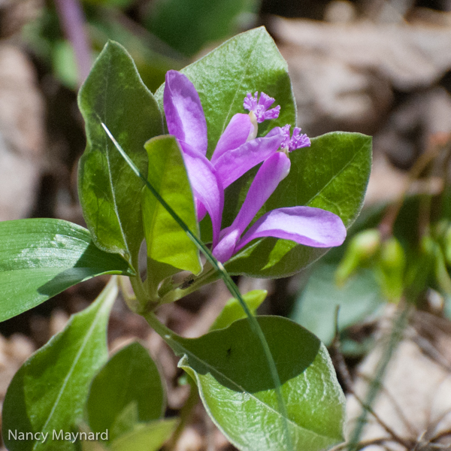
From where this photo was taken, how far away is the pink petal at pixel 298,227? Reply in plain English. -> That's 7.8cm.
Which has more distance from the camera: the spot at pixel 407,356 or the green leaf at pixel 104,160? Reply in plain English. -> Probably the spot at pixel 407,356.
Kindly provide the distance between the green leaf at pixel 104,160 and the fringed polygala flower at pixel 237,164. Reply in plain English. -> It's about 1.5cm.
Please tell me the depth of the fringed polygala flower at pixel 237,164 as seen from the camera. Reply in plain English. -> Roughly 8.2cm.
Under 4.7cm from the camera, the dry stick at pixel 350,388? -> no
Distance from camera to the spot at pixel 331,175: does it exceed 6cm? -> yes
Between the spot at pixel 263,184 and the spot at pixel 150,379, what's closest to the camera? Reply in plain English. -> The spot at pixel 263,184 is nearer the lens.
